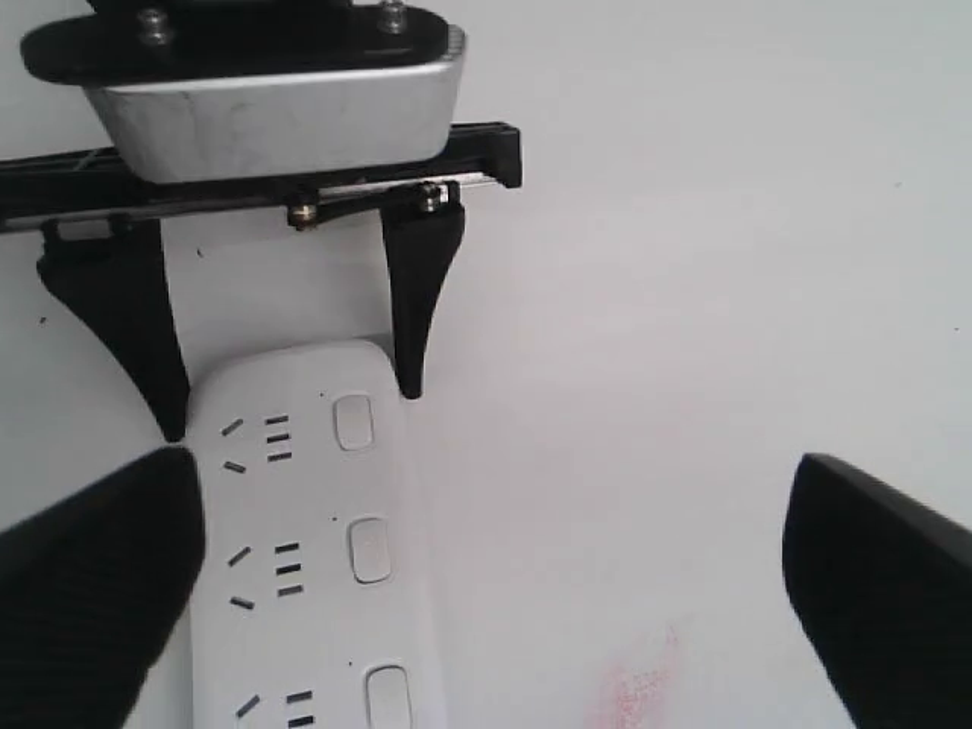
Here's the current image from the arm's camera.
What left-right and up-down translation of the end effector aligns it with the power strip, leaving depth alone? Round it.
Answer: left 5 cm, then down 9 cm
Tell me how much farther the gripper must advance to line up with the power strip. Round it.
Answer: roughly 8 cm
